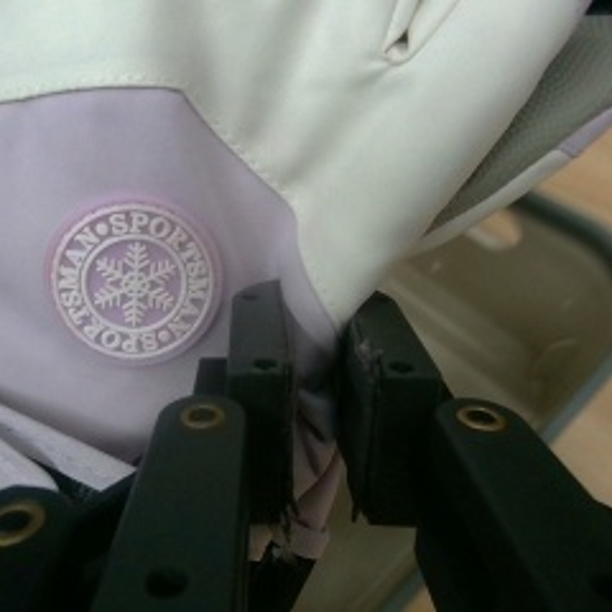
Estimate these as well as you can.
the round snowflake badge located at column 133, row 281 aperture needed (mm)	27
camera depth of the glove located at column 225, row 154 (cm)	8.9
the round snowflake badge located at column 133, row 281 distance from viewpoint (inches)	3.5
